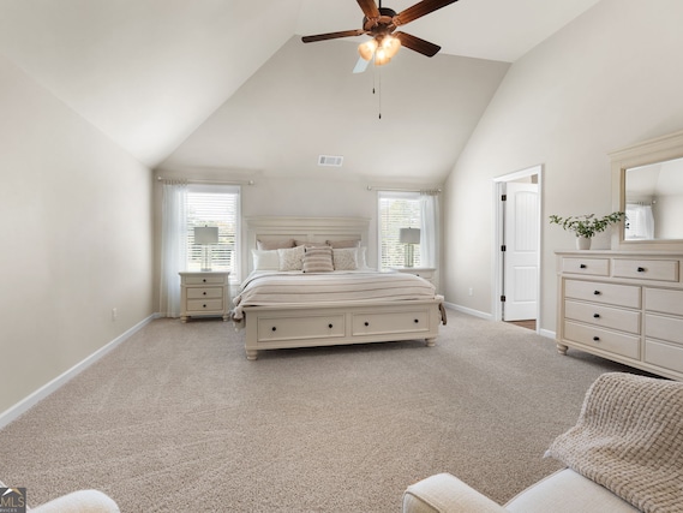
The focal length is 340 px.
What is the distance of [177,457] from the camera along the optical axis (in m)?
1.74

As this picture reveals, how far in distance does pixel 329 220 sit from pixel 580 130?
347 centimetres

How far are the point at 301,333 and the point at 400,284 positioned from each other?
1.15 meters

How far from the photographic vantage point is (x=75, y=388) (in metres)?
2.55

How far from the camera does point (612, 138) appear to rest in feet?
11.0

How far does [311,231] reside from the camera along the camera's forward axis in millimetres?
5634

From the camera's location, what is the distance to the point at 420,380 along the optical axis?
2785mm

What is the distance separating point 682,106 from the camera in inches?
112

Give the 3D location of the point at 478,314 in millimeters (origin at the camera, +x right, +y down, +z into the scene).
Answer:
(2099, 887, 5313)

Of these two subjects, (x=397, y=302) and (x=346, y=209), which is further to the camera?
(x=346, y=209)

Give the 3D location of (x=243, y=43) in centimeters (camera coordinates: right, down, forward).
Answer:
(-96, -206, 330)

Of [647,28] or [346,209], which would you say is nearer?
[647,28]

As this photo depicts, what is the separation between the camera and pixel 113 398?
7.91ft

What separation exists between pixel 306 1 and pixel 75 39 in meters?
2.07

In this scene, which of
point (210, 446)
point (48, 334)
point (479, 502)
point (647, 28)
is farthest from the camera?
point (647, 28)

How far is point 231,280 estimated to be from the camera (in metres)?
5.42

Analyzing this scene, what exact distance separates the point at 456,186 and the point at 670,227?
3.22 m

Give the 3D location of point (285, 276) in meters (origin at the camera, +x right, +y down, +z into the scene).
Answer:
(-0.61, 0.22, 3.69)

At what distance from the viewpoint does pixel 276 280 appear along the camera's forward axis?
341 cm

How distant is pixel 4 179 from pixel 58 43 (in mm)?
904

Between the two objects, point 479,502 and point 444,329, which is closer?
point 479,502

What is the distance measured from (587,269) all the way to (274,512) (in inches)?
127

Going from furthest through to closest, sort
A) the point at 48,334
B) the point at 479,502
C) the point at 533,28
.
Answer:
the point at 533,28, the point at 48,334, the point at 479,502
